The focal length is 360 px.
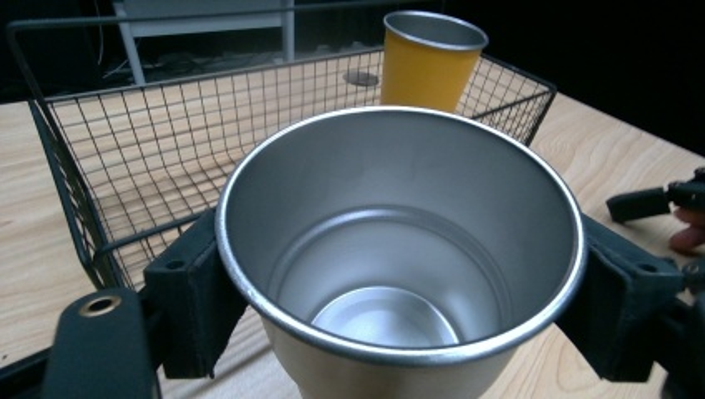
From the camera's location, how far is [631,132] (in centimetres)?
45.8

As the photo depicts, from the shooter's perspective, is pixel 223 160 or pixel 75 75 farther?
pixel 75 75

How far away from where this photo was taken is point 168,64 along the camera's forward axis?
1894 mm

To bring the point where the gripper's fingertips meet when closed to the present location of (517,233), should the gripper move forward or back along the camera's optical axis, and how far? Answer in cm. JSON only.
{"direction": "back", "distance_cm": 2.4}

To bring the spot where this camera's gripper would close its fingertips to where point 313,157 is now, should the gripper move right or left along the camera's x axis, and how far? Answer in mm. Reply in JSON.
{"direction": "left", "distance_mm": 21}

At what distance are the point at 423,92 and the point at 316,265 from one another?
212 millimetres

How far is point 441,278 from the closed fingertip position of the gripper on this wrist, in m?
0.027

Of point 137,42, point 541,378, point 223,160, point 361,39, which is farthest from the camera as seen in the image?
point 361,39

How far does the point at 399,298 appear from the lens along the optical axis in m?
0.123

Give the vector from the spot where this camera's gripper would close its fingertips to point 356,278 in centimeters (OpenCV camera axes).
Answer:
(-0.9, 2.0, 1.0)

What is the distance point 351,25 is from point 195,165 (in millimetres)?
2307

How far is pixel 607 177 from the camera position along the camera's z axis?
369 mm

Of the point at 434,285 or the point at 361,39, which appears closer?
the point at 434,285

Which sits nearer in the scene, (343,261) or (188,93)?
(343,261)

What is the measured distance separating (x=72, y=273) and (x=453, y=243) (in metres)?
0.231

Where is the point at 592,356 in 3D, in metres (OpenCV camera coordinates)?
(0.046, 0.030, 0.068)

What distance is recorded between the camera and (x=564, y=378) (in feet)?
0.668

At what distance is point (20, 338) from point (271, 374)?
0.433ft

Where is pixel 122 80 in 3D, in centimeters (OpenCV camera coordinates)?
(-106.6, -55.2, 166.5)

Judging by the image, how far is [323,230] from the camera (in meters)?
0.107

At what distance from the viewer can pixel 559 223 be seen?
0.075 meters

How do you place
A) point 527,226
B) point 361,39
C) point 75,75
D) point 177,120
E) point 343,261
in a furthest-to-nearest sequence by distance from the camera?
1. point 361,39
2. point 75,75
3. point 177,120
4. point 343,261
5. point 527,226

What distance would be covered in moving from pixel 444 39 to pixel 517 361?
10.42 inches

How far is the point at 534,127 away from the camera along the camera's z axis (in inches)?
13.77

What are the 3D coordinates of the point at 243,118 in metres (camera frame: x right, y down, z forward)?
(-0.110, -0.082, 0.370)

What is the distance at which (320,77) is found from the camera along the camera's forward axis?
1.541 ft
